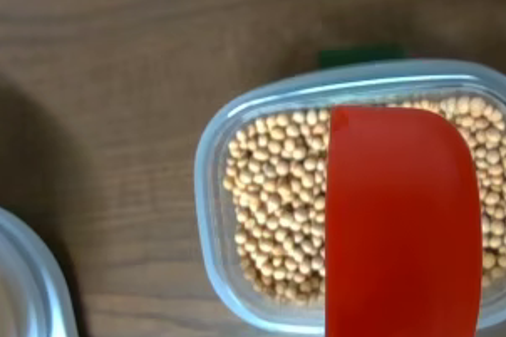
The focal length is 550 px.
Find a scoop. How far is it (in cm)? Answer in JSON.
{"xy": [401, 186], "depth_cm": 9.8}
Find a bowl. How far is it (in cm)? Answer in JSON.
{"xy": [397, 79], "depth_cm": 23.1}
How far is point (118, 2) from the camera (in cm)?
32.9
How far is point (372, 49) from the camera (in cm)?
29.8
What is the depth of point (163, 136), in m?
0.34
